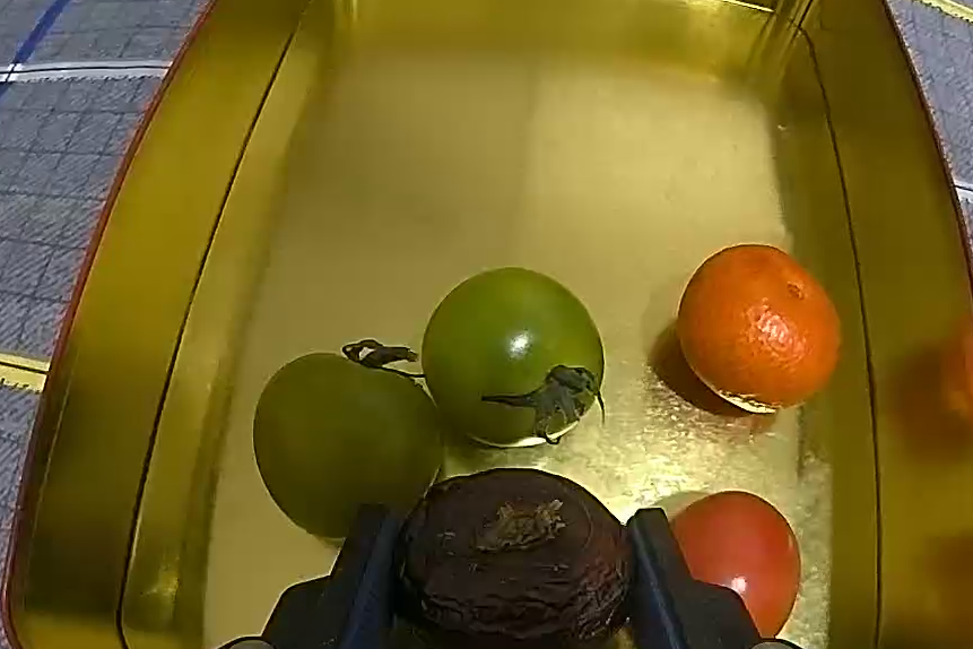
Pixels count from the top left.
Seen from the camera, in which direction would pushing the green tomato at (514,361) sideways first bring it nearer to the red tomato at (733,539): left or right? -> Right.
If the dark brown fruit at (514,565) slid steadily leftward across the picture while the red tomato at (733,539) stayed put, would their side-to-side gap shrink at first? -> No.
